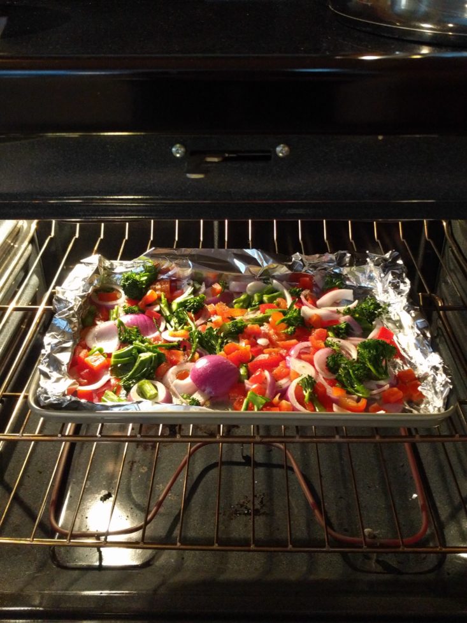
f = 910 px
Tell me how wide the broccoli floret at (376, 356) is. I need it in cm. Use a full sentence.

The physical width of the broccoli floret at (376, 356) comes out to 4.6 cm.

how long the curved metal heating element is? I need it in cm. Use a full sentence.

Physically, the curved metal heating element is about 40.2 cm in length.

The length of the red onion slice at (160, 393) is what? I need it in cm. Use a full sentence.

Taking its longest dimension, the red onion slice at (160, 393) measures about 4.5 cm.

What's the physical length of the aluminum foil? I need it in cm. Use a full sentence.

In the real world, the longest dimension of the aluminum foil is about 45.4 cm.

